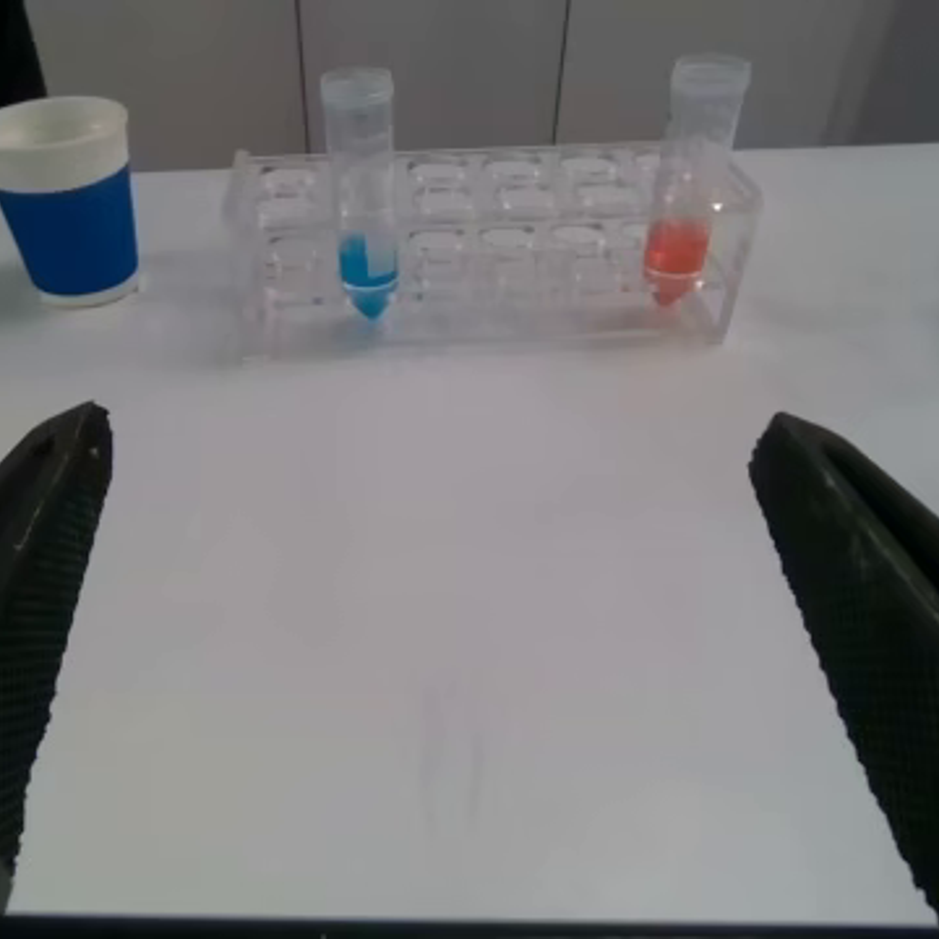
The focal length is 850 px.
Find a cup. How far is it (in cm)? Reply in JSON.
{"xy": [58, 191], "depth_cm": 41.4}
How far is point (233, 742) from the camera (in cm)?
26.1
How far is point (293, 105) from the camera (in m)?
1.317
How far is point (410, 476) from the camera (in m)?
0.350
